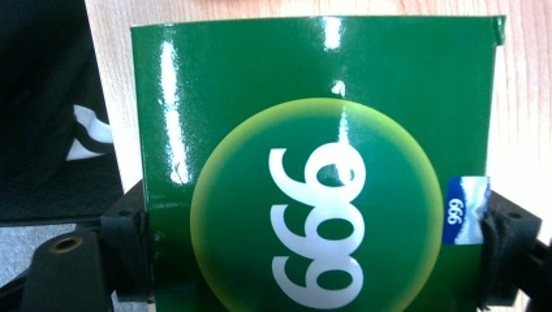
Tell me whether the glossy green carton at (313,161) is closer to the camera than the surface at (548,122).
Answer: yep
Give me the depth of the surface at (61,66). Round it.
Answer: 19 centimeters
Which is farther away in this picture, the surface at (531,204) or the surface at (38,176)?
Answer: the surface at (38,176)
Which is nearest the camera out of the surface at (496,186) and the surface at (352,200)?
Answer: the surface at (352,200)
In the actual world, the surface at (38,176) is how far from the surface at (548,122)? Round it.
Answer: 35 centimeters
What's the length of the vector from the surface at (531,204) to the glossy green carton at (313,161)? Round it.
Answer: 15 centimeters
